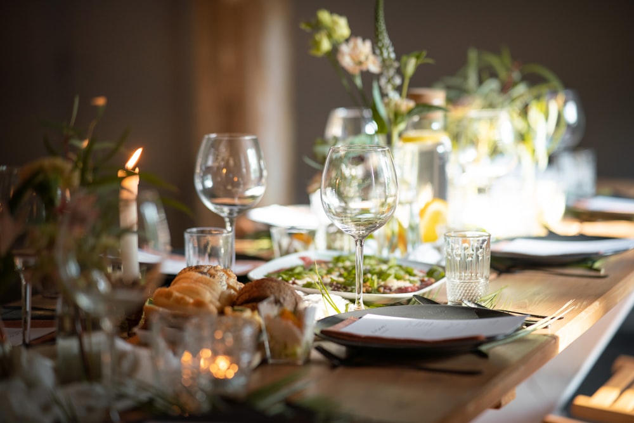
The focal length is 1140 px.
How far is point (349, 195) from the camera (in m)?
1.466
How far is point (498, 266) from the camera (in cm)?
189.9
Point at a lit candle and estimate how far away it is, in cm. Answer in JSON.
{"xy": [130, 219], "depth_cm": 118.8}
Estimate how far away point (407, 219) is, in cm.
201.4
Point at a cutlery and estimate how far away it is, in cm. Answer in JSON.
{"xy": [406, 365], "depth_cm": 130.3}
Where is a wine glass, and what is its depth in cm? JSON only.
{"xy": [359, 196], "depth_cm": 145.4}
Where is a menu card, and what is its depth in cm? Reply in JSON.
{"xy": [422, 329], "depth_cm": 136.1}
